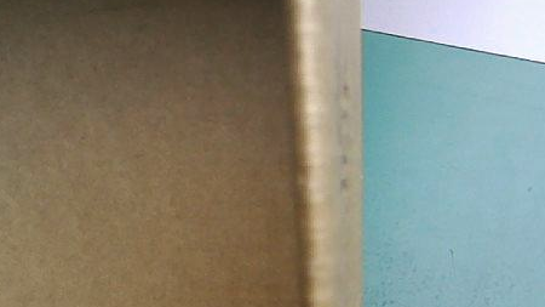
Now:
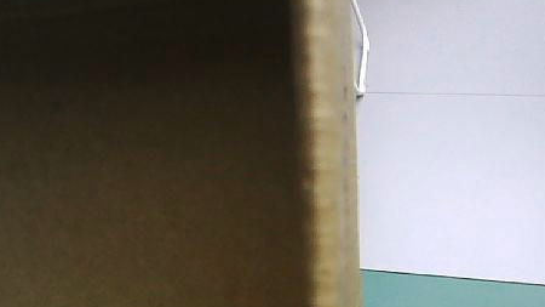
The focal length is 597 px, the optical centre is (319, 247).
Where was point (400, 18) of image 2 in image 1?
out of view
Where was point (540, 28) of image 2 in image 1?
out of view
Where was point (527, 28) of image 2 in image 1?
out of view
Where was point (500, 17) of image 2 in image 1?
out of view
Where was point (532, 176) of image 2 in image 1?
out of view
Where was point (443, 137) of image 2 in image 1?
out of view
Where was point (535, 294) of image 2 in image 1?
out of view
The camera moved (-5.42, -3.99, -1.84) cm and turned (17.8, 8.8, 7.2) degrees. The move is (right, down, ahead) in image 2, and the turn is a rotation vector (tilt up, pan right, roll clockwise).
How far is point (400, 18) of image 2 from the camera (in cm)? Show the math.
Same point in image 1: out of view, so can't triangulate
Estimated depth ≈ 92.7 cm
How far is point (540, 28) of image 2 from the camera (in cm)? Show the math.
Same point in image 1: out of view, so can't triangulate
Estimated depth ≈ 88.0 cm
